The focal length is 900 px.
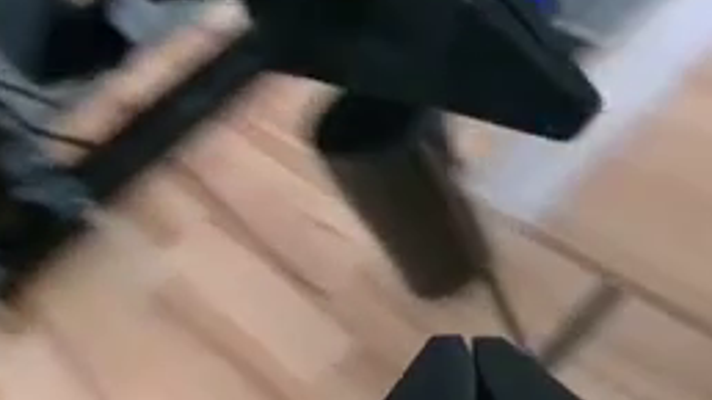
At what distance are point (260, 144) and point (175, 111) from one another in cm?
10.7

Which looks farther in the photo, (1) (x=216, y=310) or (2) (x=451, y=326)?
(1) (x=216, y=310)

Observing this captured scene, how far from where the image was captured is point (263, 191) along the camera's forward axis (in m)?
0.701

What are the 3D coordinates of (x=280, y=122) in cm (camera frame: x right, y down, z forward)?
(-6.3, -6.5, 76.2)

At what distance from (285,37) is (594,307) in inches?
13.28

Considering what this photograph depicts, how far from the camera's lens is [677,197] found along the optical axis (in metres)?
0.334

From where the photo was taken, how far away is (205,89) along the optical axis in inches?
32.08

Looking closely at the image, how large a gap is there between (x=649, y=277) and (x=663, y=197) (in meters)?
0.038

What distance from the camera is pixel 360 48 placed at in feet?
0.721

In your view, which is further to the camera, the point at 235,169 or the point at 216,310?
the point at 235,169

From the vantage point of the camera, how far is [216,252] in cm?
67.1

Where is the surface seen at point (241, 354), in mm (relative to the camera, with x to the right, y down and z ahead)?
(-74, 101, 586)

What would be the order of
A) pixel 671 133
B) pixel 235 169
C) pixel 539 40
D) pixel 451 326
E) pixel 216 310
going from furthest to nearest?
1. pixel 235 169
2. pixel 216 310
3. pixel 451 326
4. pixel 671 133
5. pixel 539 40

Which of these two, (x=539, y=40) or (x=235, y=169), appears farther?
(x=235, y=169)

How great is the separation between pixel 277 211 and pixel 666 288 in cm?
40.6

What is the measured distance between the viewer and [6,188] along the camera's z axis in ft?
2.384

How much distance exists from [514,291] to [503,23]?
1.125 ft

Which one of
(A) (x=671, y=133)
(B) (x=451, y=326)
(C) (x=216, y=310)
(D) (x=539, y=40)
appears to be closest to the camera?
(D) (x=539, y=40)

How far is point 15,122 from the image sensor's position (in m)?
0.906

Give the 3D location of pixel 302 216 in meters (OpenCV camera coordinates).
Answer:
(-0.039, 0.013, 0.661)

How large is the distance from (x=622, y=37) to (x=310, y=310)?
277 mm

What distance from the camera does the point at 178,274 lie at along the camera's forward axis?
0.670 meters

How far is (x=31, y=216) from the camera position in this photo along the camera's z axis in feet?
2.460
